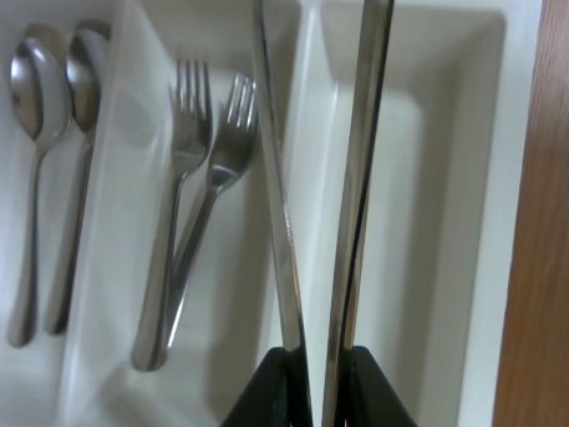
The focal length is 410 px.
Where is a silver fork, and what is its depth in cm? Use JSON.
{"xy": [192, 126], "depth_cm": 25.3}
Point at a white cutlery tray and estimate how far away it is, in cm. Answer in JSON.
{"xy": [56, 392], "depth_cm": 24.0}
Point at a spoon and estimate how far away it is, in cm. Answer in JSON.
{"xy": [40, 100], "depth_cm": 24.9}
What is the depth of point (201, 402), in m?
0.250
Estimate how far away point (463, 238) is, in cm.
21.0
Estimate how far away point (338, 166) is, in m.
0.248
